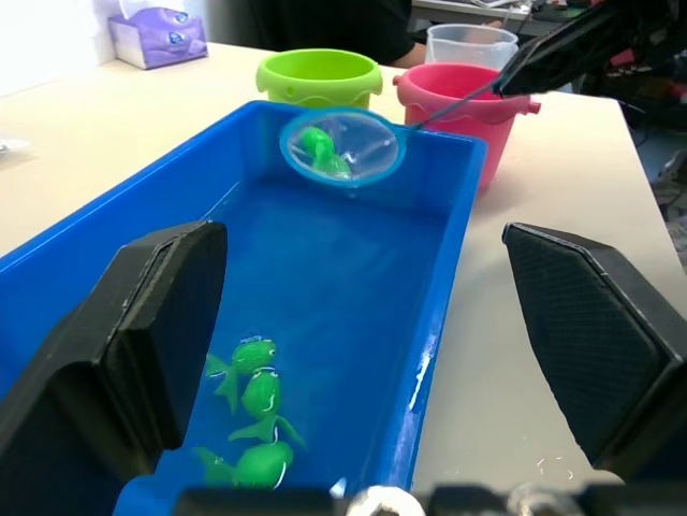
Q1. Can you tell if pixel (x=207, y=481) is closer to the camera than pixel (x=298, y=299)? Reply YES or NO.
A1. YES.

Q2. Checking: how far is pixel (x=267, y=475) from my camera right now? [cm]
A2. 17.2

Q3. Is pixel (x=326, y=173) set back farther from the camera than pixel (x=586, y=388)? Reply YES or NO.
A3. YES.

Q4. Estimate, in the real 3D scene, the distance from pixel (x=326, y=173) to pixel (x=207, y=481). [cm]
A4. 19.7

Q5. how far away is pixel (x=135, y=198) from the camera in this shot
[cm]
A5. 25.5

Q6. In this picture, how far from the camera is pixel (x=152, y=79)? [cm]
A6. 64.1

